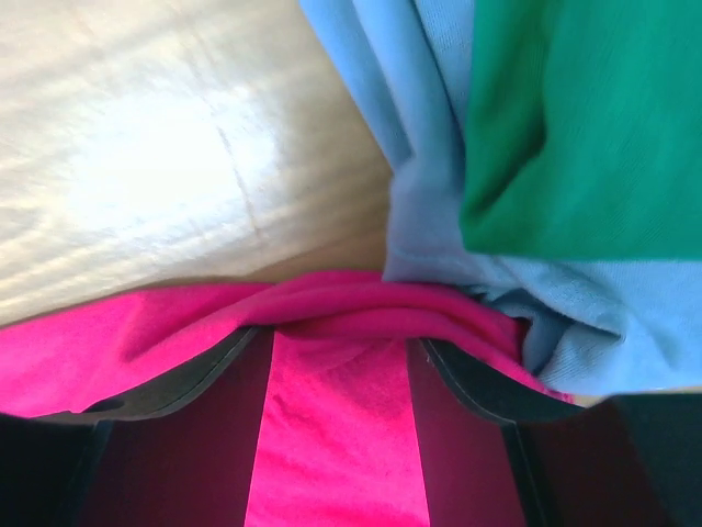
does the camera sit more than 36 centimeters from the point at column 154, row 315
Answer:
No.
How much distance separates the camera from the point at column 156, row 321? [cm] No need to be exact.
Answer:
15
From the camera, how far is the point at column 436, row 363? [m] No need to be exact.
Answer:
0.10
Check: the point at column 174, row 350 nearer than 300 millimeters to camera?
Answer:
Yes.
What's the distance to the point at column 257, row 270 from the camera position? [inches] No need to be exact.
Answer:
6
